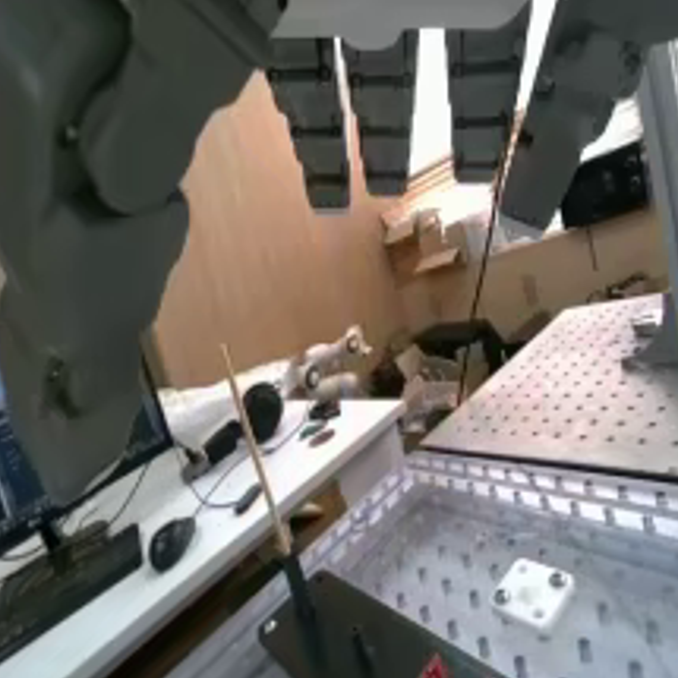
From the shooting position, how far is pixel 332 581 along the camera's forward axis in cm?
35.9

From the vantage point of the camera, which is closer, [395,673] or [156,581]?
[395,673]

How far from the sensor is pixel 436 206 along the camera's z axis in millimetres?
3494

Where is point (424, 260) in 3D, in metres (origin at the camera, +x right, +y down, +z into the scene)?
(0.672, -0.469, 3.407)

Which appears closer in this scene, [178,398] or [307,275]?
[178,398]

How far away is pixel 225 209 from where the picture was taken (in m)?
2.744

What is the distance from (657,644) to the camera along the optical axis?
0.713 feet

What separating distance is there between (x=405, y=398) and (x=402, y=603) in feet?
7.609

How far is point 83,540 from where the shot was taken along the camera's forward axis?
88.8 centimetres

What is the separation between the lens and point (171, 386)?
8.039ft

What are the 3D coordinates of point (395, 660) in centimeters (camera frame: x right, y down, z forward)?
(3.5, 15.1, 26.6)

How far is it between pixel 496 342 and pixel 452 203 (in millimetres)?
1203

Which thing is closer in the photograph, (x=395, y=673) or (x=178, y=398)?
(x=395, y=673)

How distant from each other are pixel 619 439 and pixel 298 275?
273.7cm

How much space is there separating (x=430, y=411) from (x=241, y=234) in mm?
1456

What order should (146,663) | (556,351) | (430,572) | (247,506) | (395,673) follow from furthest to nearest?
(146,663), (247,506), (556,351), (430,572), (395,673)

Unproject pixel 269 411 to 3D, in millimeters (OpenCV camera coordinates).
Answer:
(-167, 132, 1045)

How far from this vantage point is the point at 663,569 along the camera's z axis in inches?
9.90

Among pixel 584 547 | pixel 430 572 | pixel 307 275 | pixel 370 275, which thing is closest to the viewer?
pixel 584 547

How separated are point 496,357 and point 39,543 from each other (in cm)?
218.7

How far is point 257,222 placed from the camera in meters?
2.871

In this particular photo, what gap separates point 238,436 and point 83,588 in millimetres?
423

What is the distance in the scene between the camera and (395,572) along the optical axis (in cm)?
34.7
